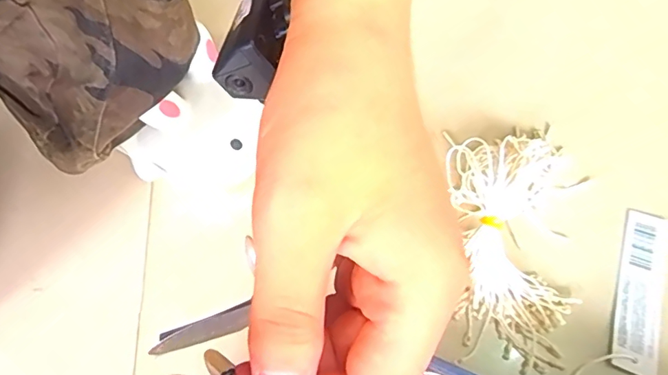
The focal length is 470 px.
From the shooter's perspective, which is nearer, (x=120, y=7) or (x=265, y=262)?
(x=265, y=262)

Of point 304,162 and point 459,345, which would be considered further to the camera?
point 459,345

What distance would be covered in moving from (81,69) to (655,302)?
0.416 meters

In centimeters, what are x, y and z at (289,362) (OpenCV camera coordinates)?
(-1.1, 4.1, 11.3)

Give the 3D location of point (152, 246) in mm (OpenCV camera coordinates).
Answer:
(-143, 46, 369)

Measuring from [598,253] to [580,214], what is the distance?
0.032 m

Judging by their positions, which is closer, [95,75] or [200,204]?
[95,75]

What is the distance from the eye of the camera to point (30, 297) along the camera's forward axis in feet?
1.153

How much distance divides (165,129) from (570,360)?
1.055ft

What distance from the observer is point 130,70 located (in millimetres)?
268

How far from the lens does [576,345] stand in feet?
1.064

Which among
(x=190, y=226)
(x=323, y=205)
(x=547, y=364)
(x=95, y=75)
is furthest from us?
(x=190, y=226)

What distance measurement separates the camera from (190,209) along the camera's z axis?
377 millimetres

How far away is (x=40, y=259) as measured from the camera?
14.43 inches

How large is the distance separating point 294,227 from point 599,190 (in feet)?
1.141

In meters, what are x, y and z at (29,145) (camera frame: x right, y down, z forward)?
(-0.271, -0.037, 0.414)

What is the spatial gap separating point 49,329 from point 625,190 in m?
0.452

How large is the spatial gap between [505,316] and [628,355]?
0.080 meters

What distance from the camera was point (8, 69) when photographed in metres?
0.323

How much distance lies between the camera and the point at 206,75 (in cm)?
35.2

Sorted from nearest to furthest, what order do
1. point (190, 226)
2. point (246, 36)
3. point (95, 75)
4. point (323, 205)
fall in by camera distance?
1. point (323, 205)
2. point (246, 36)
3. point (95, 75)
4. point (190, 226)

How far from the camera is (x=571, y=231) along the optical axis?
0.363m

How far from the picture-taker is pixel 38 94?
1.068ft
